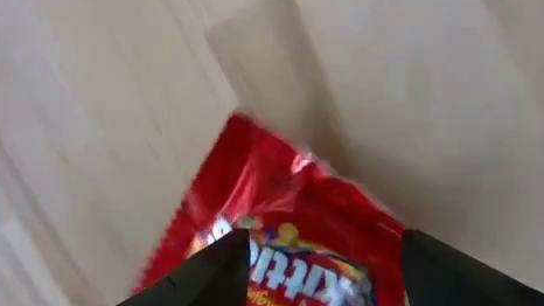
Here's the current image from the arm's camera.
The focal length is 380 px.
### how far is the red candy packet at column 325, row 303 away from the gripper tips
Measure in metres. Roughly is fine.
0.02

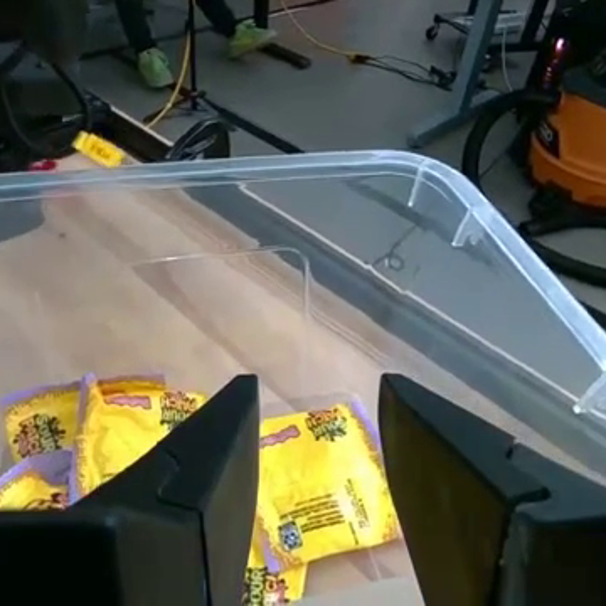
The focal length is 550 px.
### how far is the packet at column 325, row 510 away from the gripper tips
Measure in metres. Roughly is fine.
0.18

